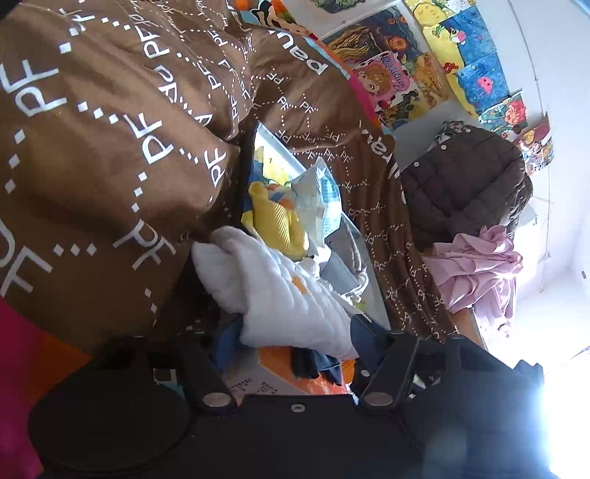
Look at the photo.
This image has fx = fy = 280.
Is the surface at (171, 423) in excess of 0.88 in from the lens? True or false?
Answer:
True.
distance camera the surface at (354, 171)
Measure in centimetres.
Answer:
Roughly 68.2 cm.
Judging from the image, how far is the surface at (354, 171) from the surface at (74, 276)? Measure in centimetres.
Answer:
About 67.8 cm, straight-line.
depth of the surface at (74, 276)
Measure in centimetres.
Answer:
The camera is 8.6 cm from the surface at (74, 276).
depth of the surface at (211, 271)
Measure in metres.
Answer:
Close to 0.149 m.
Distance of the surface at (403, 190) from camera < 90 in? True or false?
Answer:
True.
